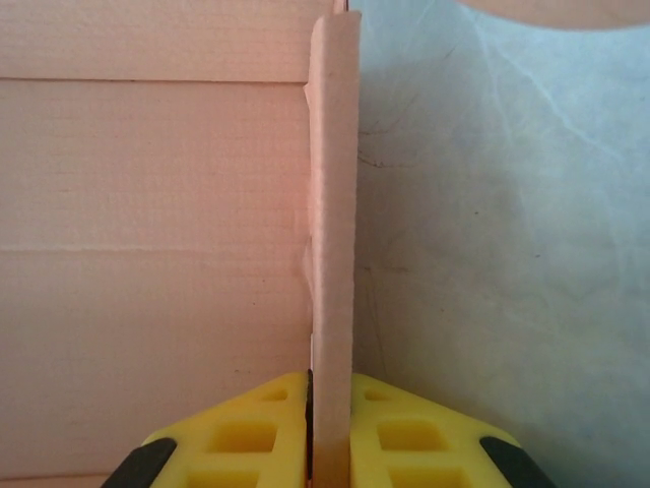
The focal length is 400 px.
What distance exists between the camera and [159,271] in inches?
4.20

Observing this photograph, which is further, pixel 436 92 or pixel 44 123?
pixel 44 123

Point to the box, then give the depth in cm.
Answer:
(152, 254), 10.6 cm

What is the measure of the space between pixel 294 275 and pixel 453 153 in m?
0.051

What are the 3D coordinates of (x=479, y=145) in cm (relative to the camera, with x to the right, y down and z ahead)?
(2.7, -1.7, 6.8)

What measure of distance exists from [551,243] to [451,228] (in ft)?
0.058

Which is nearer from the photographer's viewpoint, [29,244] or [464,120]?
[464,120]

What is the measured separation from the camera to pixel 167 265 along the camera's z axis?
107 millimetres

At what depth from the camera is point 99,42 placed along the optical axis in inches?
3.84

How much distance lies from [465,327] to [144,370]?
0.281ft

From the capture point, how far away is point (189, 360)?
10.8 cm

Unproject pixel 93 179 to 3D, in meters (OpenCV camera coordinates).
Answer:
(-0.060, -0.017, 0.105)

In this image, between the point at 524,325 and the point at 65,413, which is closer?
the point at 524,325

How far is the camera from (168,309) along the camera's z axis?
10.8 centimetres

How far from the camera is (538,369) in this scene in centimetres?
6.4

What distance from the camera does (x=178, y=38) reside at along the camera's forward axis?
0.320 feet

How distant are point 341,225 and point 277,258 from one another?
0.044 metres

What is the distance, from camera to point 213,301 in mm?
107
